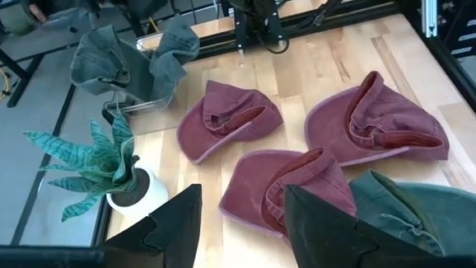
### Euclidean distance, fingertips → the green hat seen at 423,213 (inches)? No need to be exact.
16 in

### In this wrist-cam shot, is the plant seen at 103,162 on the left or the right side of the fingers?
left

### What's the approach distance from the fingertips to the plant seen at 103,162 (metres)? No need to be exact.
0.30 m

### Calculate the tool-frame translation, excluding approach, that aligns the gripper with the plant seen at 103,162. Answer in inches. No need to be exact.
8 in to the left and 4 in down

